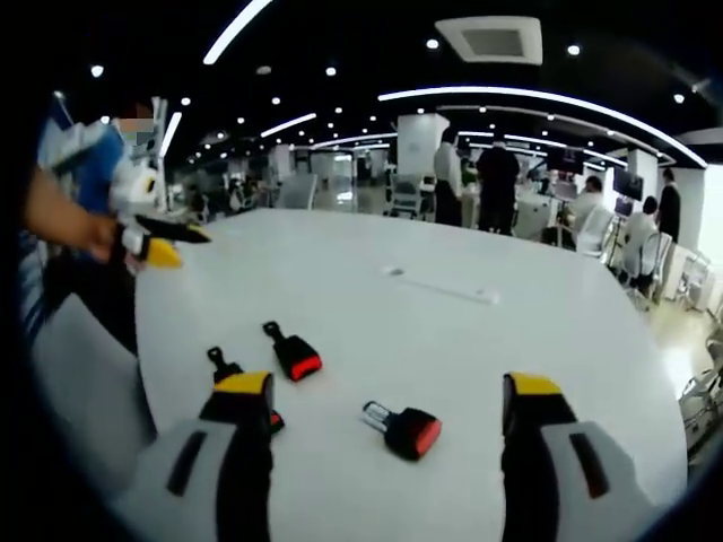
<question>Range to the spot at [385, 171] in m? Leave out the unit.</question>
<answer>5.48</answer>
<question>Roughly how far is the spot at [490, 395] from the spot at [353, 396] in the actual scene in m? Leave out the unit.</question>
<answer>0.18</answer>
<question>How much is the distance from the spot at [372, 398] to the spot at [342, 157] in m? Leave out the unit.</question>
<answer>6.26</answer>
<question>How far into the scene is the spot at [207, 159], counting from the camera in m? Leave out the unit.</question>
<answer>4.20</answer>
